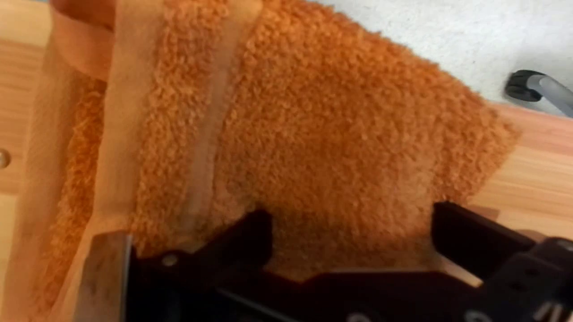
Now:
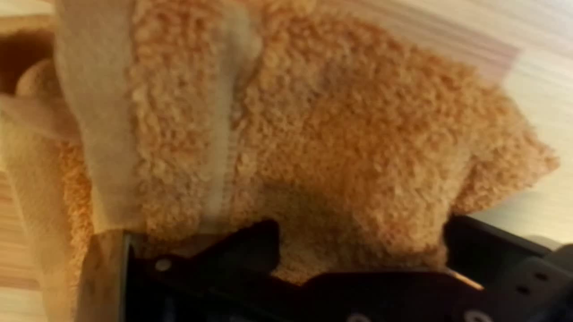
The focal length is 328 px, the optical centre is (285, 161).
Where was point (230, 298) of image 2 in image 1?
on the gripper
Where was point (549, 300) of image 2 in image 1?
on the gripper
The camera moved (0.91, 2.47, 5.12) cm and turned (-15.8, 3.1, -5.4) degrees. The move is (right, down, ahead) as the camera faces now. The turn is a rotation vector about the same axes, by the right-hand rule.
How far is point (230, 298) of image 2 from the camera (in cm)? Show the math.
Match in image 1: it moves with the camera, so can't triangulate
Estimated depth ≈ 7.7 cm
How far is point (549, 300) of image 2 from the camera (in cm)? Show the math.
Match in image 1: it moves with the camera, so can't triangulate
Estimated depth ≈ 7.4 cm
